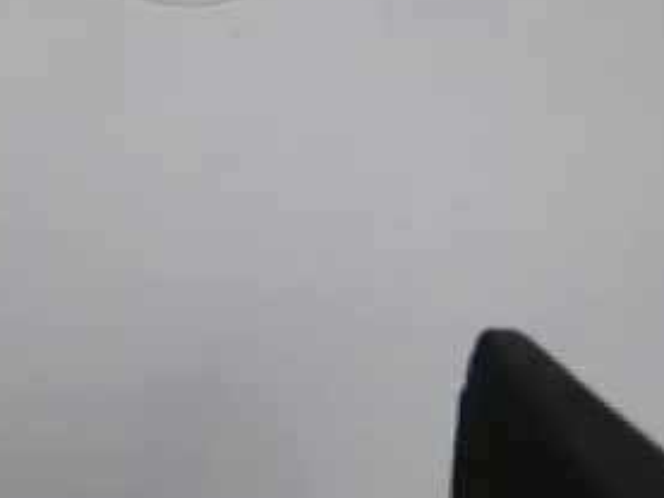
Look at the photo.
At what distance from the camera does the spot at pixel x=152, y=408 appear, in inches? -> I'd estimate 14.7 in.
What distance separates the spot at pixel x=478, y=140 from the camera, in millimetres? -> About 441 mm from the camera.
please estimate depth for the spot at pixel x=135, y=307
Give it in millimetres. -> Approximately 394 mm.
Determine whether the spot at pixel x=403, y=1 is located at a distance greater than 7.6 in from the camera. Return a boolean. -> True
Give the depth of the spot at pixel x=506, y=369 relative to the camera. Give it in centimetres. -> Somewhere near 11.2 cm.
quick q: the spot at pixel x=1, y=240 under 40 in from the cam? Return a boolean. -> True
